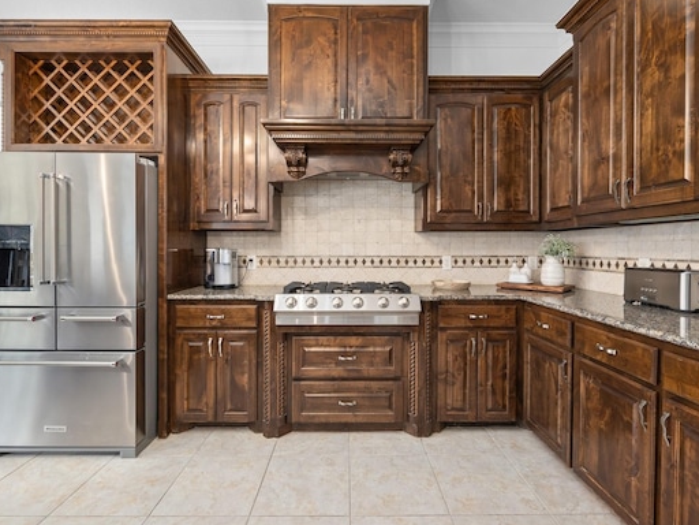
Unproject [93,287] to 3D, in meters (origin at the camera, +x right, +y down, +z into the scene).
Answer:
(-1.45, 0.14, 2.55)

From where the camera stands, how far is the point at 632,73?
2.10 meters

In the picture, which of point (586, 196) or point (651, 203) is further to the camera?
point (586, 196)

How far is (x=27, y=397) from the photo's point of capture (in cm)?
255

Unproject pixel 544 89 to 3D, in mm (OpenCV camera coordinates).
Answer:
(1362, -1211, 3212)

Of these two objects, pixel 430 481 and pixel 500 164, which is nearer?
pixel 430 481

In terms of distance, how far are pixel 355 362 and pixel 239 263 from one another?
1.28 m

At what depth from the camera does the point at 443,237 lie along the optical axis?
3.62 meters

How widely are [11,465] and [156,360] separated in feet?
2.93

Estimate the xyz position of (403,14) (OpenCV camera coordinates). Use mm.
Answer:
(354, -1634, 3002)

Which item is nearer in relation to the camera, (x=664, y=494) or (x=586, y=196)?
(x=664, y=494)

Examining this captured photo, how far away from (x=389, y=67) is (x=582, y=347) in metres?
2.06

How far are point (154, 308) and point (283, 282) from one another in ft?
3.40

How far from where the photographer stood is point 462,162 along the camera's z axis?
325cm

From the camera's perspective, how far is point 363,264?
359cm

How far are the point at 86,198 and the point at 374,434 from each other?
7.29ft

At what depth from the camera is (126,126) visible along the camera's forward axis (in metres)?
2.99

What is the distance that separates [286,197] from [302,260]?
51 centimetres

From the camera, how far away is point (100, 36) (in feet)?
9.04

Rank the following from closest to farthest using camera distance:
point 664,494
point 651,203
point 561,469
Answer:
point 664,494 → point 651,203 → point 561,469

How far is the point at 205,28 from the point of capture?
3584 mm

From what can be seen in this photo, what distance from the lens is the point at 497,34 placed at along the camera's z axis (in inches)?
144

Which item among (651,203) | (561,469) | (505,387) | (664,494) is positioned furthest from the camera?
(505,387)
